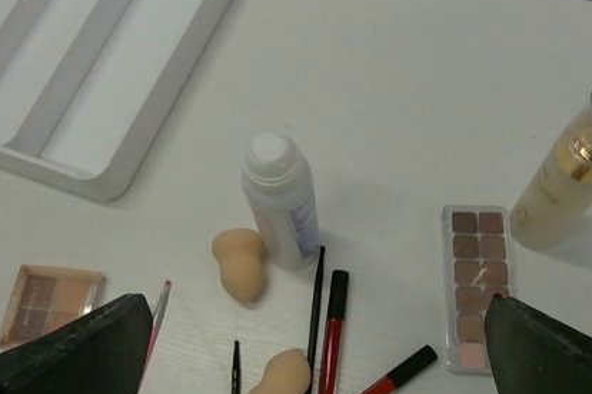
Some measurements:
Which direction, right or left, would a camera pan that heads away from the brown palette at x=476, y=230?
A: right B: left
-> B
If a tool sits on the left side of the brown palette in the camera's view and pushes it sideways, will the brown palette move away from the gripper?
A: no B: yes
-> B
